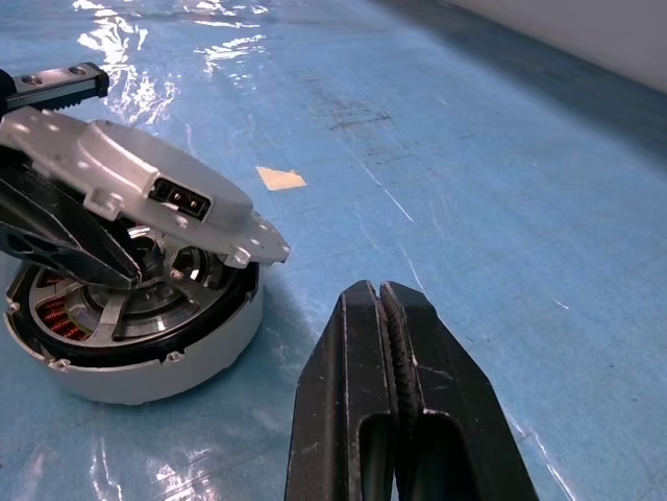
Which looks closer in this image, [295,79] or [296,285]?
[296,285]

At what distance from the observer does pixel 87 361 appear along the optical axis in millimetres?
134

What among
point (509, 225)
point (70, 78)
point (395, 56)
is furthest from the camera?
point (395, 56)

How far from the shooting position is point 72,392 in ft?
0.48

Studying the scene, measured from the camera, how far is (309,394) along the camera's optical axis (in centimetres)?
6.6

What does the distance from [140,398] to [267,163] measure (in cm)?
17.9

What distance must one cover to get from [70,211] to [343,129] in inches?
9.05

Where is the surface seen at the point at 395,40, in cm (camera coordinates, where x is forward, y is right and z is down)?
(47.8, 7.9, -25.2)

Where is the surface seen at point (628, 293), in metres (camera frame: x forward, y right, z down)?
(0.225, 0.167, 0.022)

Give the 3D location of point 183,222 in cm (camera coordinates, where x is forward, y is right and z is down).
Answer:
(11.5, -4.0, -0.9)

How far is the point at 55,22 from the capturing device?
425 millimetres

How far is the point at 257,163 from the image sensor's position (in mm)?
278

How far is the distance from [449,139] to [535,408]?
8.58 inches

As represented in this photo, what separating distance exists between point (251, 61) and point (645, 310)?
37.6 cm

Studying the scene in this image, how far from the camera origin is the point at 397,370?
70 mm

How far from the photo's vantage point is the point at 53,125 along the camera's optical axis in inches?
4.54

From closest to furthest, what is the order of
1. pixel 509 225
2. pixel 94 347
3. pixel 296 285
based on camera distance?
pixel 94 347, pixel 296 285, pixel 509 225

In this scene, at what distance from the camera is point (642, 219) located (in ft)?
0.90

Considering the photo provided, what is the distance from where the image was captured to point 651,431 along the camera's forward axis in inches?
6.75

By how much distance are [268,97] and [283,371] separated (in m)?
0.25

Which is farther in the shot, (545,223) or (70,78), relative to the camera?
(545,223)

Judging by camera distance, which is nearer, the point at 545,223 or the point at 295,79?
the point at 545,223

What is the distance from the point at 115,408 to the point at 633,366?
0.753ft
